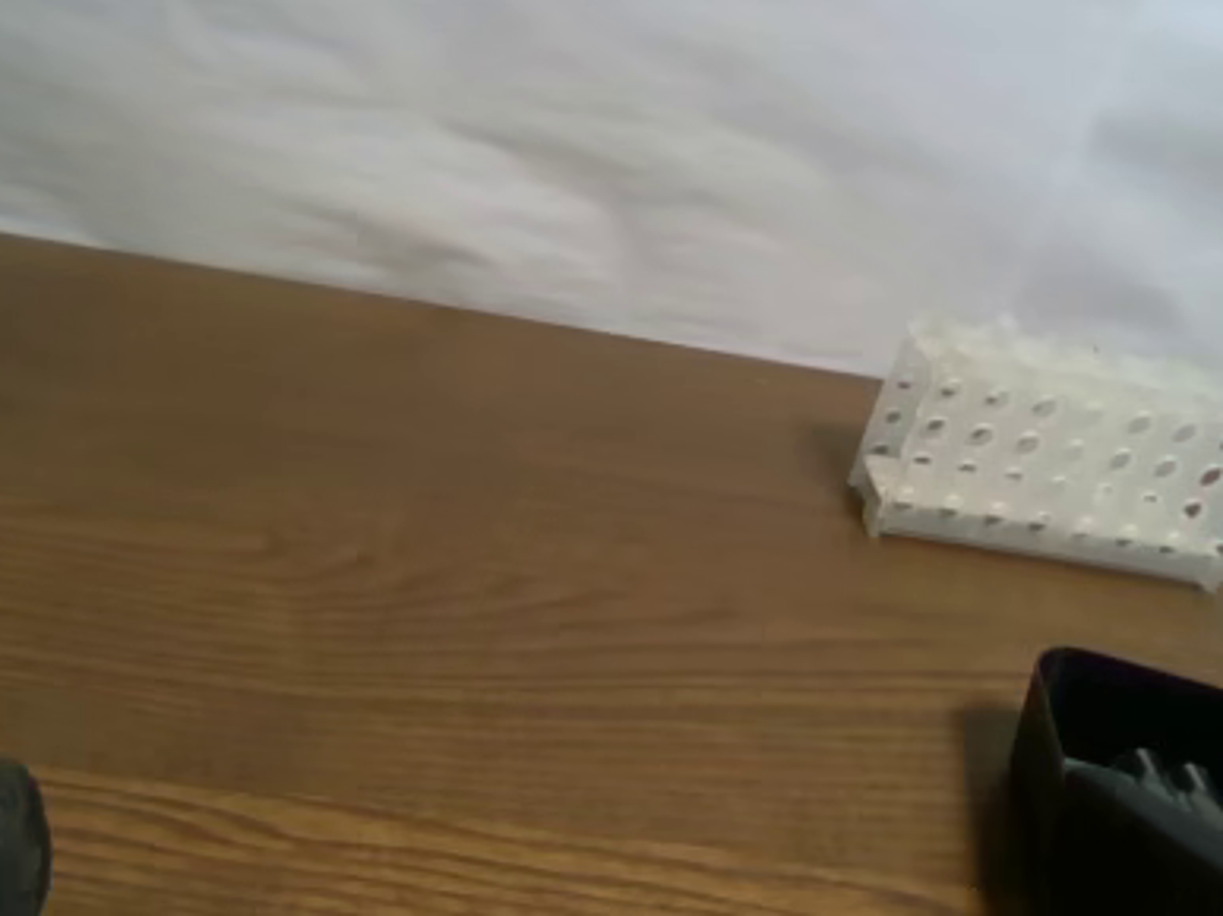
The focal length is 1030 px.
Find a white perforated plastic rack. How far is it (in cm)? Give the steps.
Pixel: (1053, 450)
Opposite edges: (1061, 558), (1094, 353)
Apparent size = √((1094 − 1061)² + (558 − 353)²) = 208 px
Real size ≈ 9.8 cm
Depth = focal length × real size / apparent size = 1030 × 9.8 / 208 = 48.5 cm
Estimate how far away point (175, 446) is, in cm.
45.5
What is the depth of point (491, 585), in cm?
40.5
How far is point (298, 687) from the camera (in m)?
0.34
